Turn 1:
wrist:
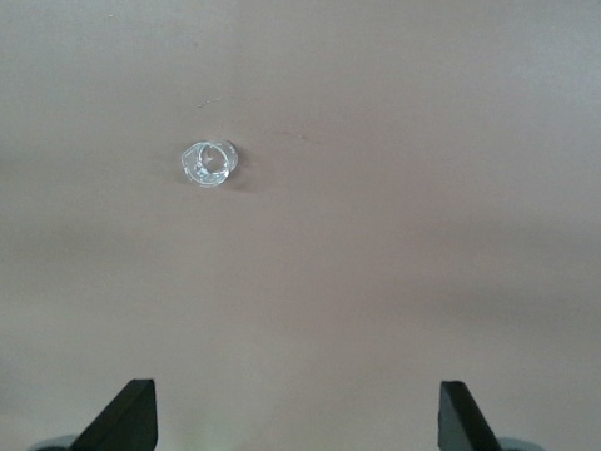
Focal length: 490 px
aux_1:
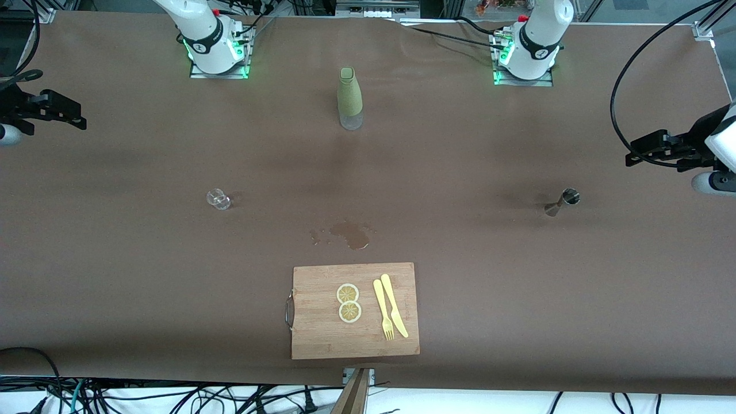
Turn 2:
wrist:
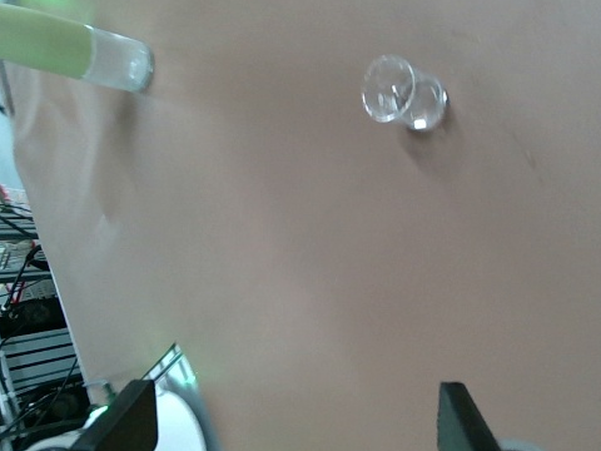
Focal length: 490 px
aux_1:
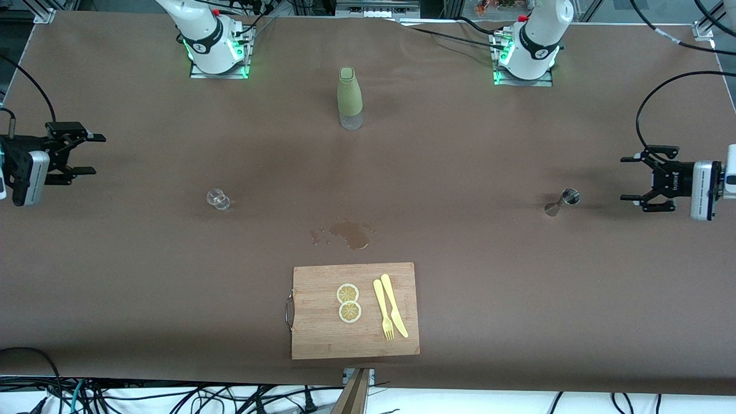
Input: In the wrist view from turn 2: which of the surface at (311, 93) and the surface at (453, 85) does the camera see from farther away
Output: surface at (311, 93)
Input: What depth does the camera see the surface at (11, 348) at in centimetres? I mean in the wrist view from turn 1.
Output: 67.7
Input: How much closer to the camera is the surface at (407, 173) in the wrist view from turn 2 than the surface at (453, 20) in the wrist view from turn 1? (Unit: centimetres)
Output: 9.5
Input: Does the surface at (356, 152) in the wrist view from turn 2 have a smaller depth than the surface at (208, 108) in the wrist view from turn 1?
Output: Yep.
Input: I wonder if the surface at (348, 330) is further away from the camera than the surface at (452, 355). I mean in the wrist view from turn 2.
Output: Yep.
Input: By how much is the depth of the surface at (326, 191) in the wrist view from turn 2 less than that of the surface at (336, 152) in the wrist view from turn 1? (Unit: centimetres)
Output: 8.5
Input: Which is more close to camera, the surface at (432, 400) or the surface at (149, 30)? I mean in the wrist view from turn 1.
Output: surface at (149, 30)
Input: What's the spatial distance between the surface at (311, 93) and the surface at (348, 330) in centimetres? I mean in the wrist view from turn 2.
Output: 24.1
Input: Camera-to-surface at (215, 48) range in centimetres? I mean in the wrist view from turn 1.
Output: 54.6
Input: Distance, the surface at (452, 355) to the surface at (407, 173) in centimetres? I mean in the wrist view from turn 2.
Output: 15.9
